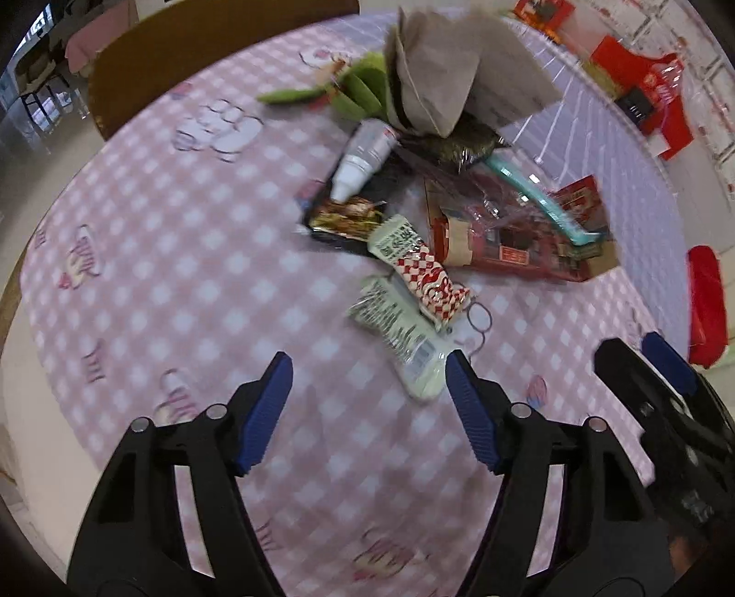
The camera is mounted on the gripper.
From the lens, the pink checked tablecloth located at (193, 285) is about 14.4 centimeters away.
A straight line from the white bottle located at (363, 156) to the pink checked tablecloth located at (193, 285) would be 12.9 centimeters long.
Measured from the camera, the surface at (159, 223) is 14.8 centimeters away.
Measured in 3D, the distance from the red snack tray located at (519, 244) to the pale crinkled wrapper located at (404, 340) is 11.1 centimeters.
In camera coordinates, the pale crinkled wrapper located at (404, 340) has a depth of 16.2 centimeters.
